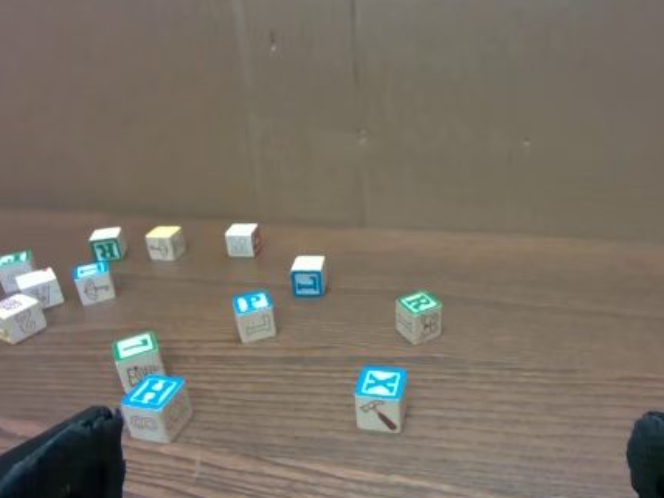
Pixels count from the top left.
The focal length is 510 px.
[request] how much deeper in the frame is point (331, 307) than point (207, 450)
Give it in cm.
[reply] 14.5 cm
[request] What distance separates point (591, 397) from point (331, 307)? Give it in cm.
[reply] 23.9 cm
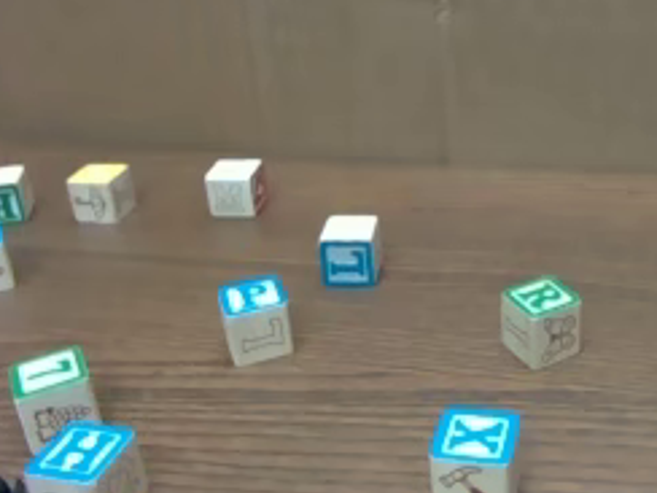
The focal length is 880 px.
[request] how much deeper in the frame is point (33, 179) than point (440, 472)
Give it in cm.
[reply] 37.3 cm
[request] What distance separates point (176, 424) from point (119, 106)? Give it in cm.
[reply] 38.2 cm
